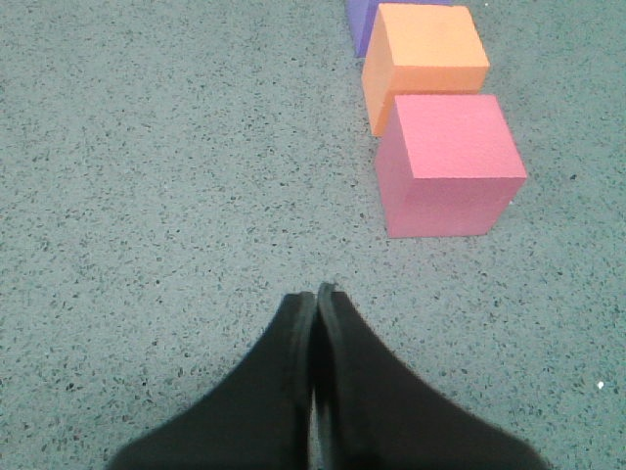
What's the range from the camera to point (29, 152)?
0.295 m
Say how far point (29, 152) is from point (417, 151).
0.232 m
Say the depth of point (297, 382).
0.078 m
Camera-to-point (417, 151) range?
0.246 m
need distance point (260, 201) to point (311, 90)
0.104 m
